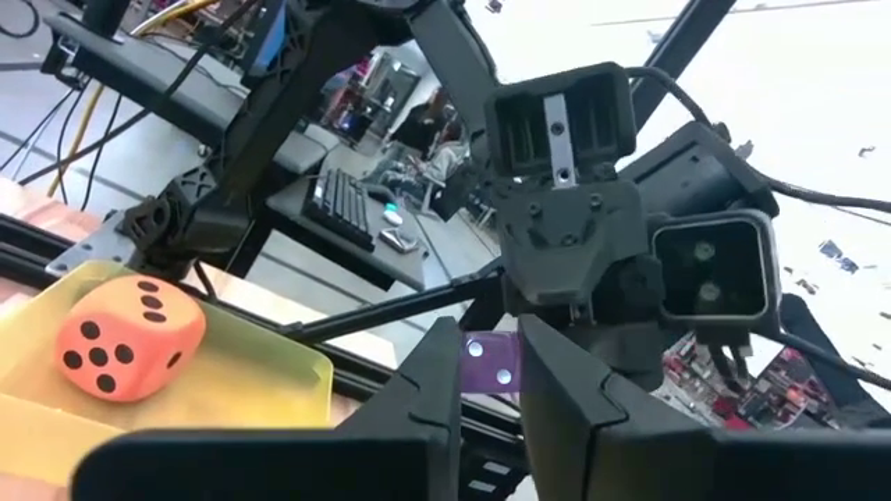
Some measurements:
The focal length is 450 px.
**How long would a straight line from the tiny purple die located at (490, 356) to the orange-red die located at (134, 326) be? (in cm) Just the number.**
37.4

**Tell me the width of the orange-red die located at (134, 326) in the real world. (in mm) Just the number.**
102

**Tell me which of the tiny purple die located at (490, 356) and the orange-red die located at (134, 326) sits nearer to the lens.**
tiny purple die

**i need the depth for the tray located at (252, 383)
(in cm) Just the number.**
49.4

